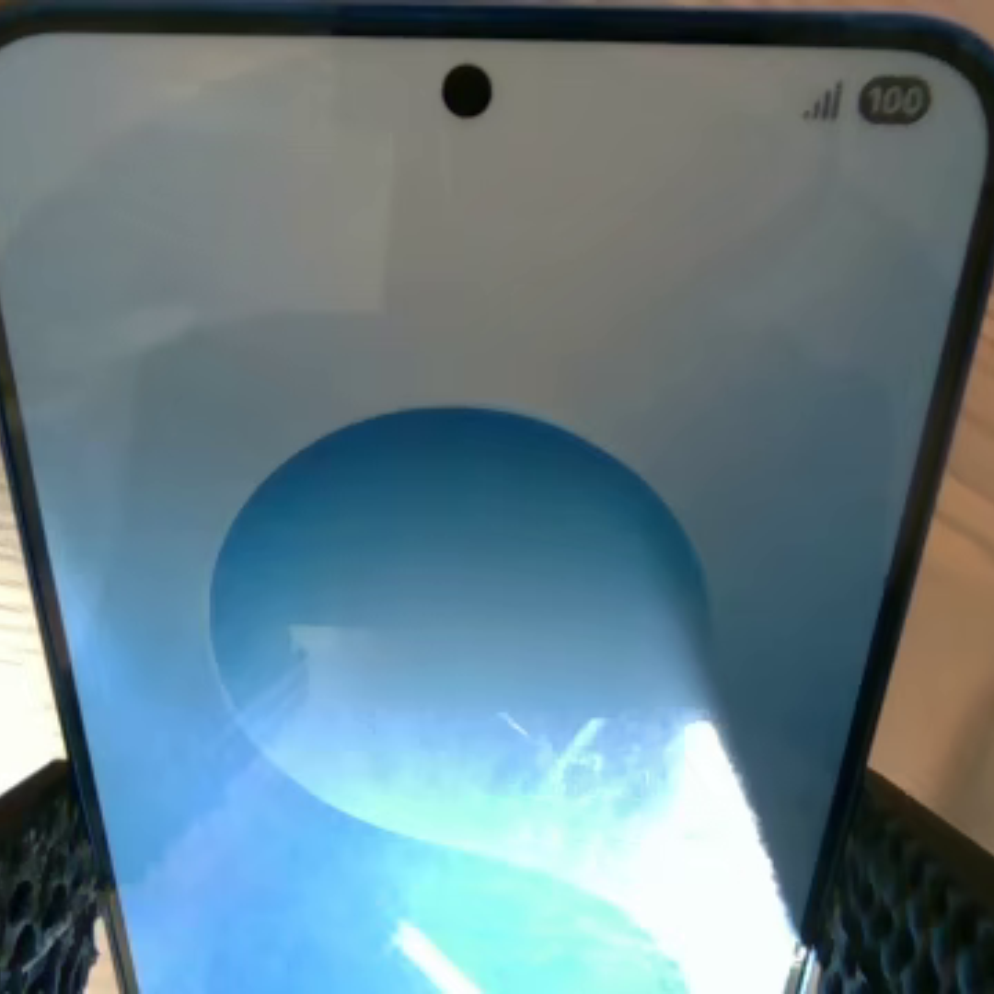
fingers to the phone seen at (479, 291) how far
57 millimeters

